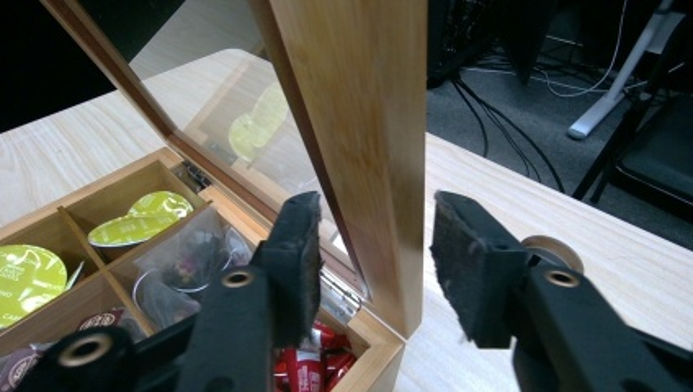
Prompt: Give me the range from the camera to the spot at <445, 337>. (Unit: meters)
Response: 0.244

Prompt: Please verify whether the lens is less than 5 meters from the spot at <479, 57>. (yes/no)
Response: Yes

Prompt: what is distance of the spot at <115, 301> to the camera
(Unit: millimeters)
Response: 199

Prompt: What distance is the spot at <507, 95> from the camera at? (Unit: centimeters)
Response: 167.8

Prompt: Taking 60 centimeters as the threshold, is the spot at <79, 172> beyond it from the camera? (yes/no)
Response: No

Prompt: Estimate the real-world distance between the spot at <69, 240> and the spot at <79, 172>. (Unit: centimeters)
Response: 17.0

